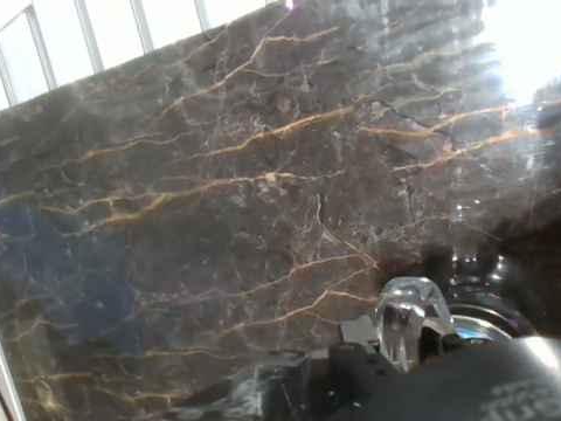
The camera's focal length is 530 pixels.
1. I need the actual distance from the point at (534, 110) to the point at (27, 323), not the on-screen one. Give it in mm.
about 408 mm
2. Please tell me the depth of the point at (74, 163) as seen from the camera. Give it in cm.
about 38 cm
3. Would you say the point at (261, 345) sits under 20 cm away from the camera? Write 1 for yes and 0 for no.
0
